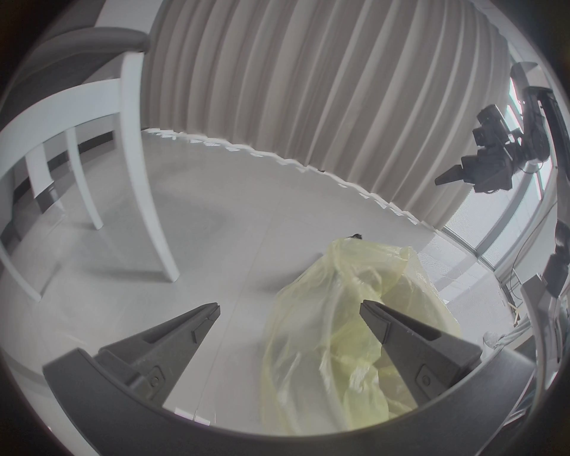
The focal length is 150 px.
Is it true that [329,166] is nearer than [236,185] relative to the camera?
No

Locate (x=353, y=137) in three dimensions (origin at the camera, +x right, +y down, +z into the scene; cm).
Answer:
(50.8, -67.6, 98.3)

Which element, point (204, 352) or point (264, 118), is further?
point (264, 118)

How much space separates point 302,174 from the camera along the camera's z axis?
1.066 meters

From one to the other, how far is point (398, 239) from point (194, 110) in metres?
1.809

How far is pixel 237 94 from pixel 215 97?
0.205 meters

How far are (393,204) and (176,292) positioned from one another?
1503 mm

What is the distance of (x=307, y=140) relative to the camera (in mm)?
1037

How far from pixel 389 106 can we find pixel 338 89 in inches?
14.57

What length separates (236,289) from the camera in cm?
35.4

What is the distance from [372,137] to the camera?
910 mm

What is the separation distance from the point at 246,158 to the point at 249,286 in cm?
95.0

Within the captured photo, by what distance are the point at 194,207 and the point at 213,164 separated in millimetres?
437

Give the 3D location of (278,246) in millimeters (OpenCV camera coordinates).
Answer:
(-22, 62, 497)

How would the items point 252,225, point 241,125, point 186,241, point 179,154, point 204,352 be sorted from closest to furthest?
point 204,352
point 186,241
point 252,225
point 179,154
point 241,125

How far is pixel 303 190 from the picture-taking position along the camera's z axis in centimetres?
86.7

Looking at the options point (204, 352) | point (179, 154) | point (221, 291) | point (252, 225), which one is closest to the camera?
point (204, 352)

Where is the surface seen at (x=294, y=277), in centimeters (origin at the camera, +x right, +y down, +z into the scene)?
(2.9, 14.3, 43.1)

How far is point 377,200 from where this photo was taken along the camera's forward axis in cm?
115.0

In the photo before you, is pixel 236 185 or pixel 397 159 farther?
pixel 397 159

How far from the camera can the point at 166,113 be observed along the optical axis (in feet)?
3.306

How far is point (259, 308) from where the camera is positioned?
1.100ft

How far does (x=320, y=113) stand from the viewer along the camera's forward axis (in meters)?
0.881
